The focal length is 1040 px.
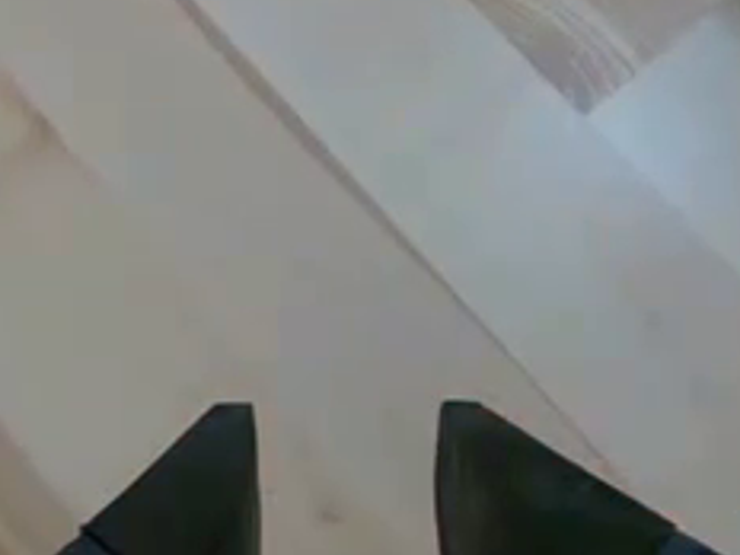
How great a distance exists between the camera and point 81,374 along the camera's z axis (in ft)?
0.730

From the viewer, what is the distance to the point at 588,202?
0.712 ft

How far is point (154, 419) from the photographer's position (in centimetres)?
22.0

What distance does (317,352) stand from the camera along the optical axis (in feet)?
0.716

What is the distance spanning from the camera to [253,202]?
0.735 ft

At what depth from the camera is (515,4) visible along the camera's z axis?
8.84 inches

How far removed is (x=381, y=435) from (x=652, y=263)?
64 mm

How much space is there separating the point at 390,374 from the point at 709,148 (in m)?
0.078

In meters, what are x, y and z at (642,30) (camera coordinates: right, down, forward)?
(0.055, -0.051, 0.221)

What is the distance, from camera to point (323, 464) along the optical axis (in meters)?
0.215

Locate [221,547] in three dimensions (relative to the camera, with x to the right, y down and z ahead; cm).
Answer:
(-1.1, 2.0, 7.4)

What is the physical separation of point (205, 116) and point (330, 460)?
80mm

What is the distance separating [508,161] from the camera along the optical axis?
0.220m

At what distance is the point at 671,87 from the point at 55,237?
0.135 m

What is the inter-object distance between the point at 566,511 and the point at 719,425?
0.138m

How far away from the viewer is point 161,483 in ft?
0.271

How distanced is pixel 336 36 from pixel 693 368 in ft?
0.331

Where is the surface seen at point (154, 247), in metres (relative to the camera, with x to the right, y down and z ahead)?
(-0.048, -0.007, 0.225)
